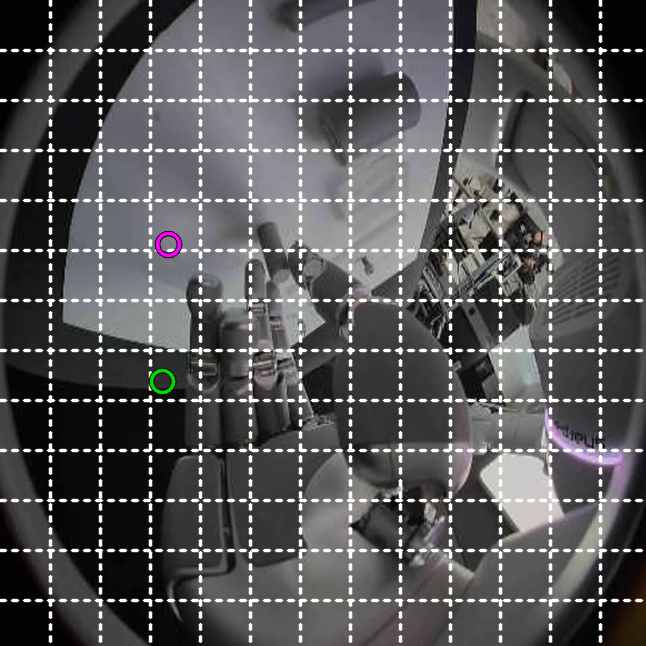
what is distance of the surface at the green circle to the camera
252 mm
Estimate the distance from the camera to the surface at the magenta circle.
106 mm
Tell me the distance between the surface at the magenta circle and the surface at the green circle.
263 mm
